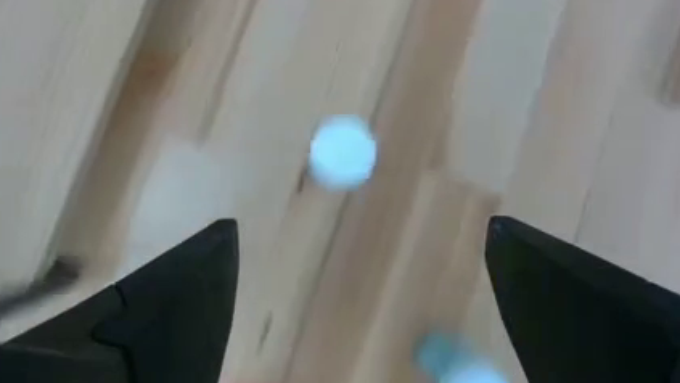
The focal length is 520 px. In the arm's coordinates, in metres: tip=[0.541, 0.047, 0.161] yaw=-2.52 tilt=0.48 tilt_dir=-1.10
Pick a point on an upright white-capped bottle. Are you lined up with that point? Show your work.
Upright white-capped bottle: pixel (343, 155)
Going straight down, the gripper lands at: (313, 229)
Offset right in the image ≈ 0.007 m
Offset up in the image ≈ 0.030 m
Image right, in the arm's axes = (cos(yaw), sin(yaw)) = (cos(-2.52), sin(-2.52)) = (-0.813, -0.582)
Image up, in the arm's axes = (-sin(yaw), cos(yaw)) = (0.582, -0.813)
Move = offset right · image right + offset up · image up = 0.007 · (-0.813, -0.582) + 0.030 · (0.582, -0.813) = (0.012, -0.028) m
Goal = tip + move = (0.541, 0.047) + (0.012, -0.028) = (0.553, 0.019) m
Distance to move = √(0.012² + (-0.028)²) = 0.030 m
Lined up (within 0.02 m)? 0.030 ≥ 0.02, so no
